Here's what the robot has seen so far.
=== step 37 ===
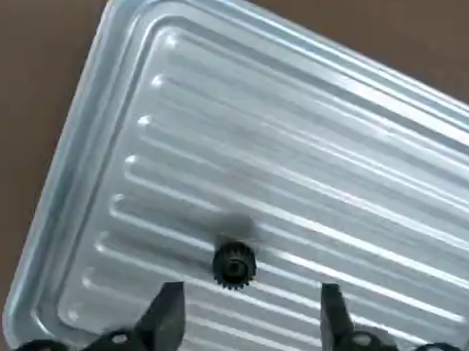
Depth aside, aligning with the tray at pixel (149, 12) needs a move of 4.6 centimeters to the left and 11.6 centimeters up.
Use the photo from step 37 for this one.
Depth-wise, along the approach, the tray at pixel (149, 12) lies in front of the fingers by 2.9 centimeters.
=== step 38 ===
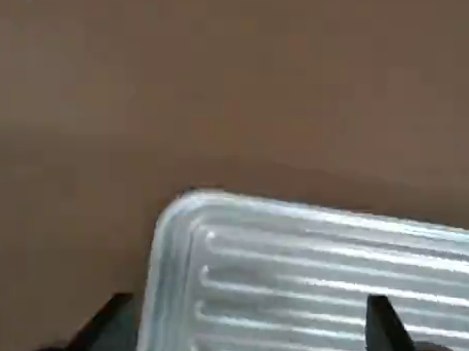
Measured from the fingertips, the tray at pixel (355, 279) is 9.6 centimeters away.
